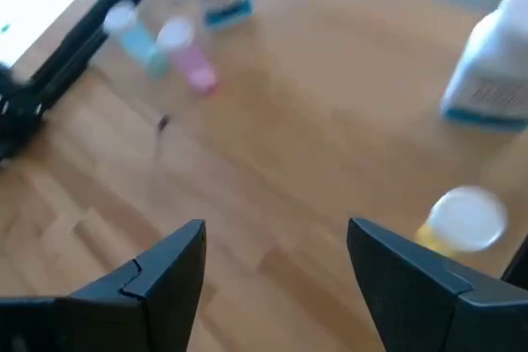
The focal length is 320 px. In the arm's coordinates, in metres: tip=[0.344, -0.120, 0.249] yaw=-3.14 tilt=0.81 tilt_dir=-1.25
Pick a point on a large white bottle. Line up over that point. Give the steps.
Large white bottle: pixel (508, 63)
Going straight down, the gripper lands at: (337, 283)
Error right in the picture ~ 0.104 m
Error up in the picture ~ 0.084 m
Picture right, in the arm's axes = (cos(yaw), sin(yaw)) = (cos(-3.14), sin(-3.14)) = (-1.000, -0.002)
Picture up, in the arm's axes = (-sin(yaw), cos(yaw)) = (0.002, -1.000)
Move = error right * picture right + error up * picture up = 0.104 * (-1.000, -0.002) + 0.084 * (0.002, -1.000) = (-0.104, -0.084) m
Goal = tip + move = (0.344, -0.120) + (-0.104, -0.084) = (0.240, -0.204) m
Distance to move = sqrt((-0.104)**2 + (-0.084)**2) = 0.134 m
Lined up before moving (within 0.02 m)? 0.134 >= 0.02, so no
